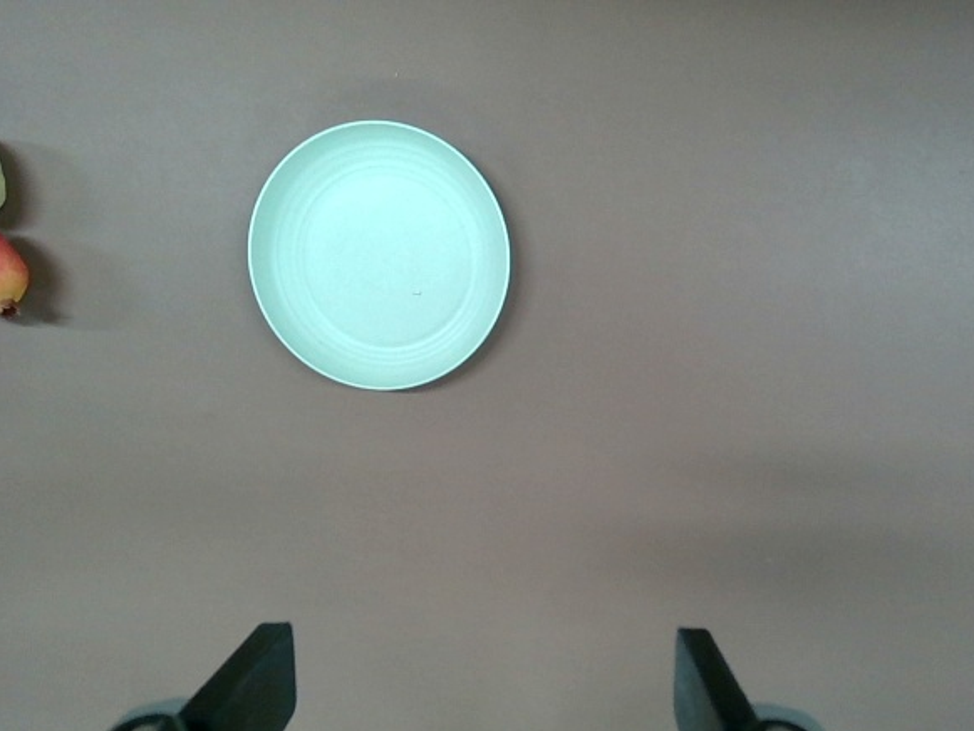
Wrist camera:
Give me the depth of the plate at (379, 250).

Roughly 0.574 m.

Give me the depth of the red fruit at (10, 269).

Roughly 0.551 m.

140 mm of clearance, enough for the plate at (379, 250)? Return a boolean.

False

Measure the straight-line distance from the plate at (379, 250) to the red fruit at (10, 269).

Estimated: 0.314 m.

